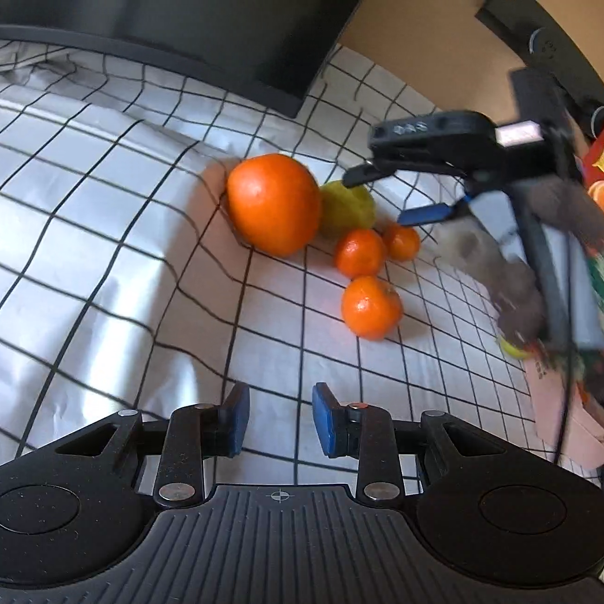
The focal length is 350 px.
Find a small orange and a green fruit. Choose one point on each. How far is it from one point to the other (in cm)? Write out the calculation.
Small orange: at (371, 305), depth: about 24.4 cm
Green fruit: at (346, 208), depth: about 29.2 cm
Offset across the image: about 8.4 cm
Depth offset = 29.2 - 24.4 = 4.8 cm
Straight-line distance = sqrt(offset across the image^2 + depth offset^2) = sqrt(8.4^2 + 4.8^2) = 9.7 cm
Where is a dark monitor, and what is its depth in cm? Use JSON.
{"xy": [266, 51], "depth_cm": 22.1}
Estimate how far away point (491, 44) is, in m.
0.27
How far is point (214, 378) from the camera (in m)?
0.19
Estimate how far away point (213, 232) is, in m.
0.23
